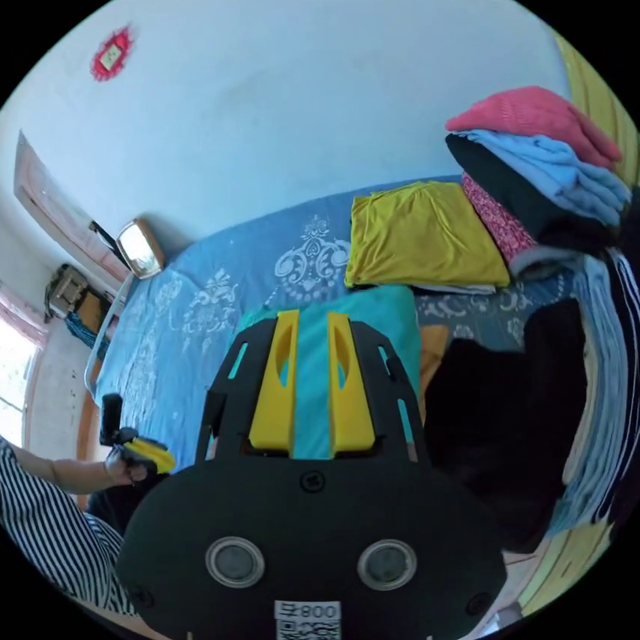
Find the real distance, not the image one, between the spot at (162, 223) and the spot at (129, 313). Approximately 23.9 in.
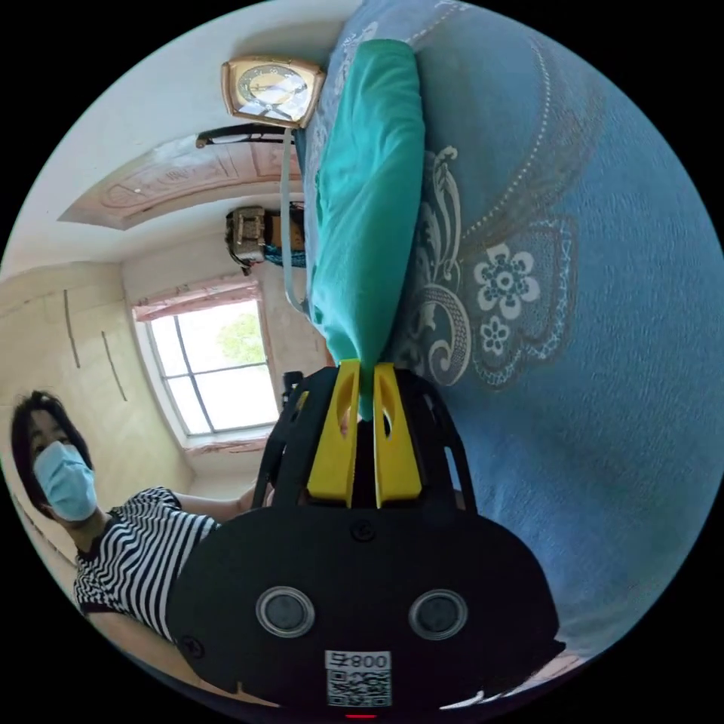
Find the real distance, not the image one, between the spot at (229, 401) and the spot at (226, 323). Approximately 57.4 in.
